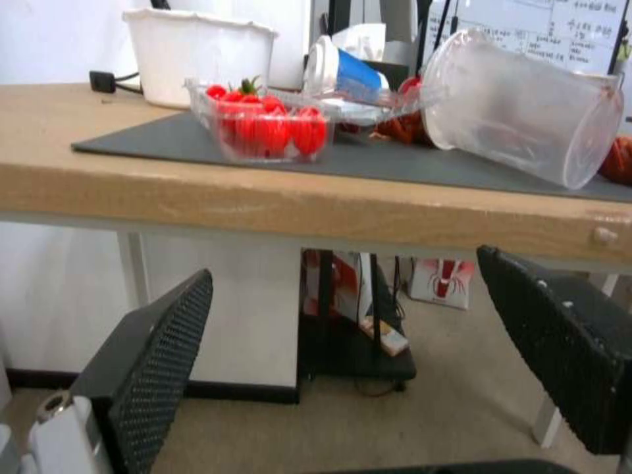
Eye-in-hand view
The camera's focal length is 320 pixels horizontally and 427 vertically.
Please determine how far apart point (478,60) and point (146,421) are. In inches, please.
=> approx 11.8 inches
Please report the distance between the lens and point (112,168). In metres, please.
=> It's 0.180 metres away.
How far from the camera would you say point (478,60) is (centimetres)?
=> 26.9 centimetres, roughly.
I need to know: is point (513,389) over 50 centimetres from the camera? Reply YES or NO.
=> YES
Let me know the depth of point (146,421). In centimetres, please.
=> That's 7.7 centimetres.
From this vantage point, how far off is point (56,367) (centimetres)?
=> Roughly 100.7 centimetres.
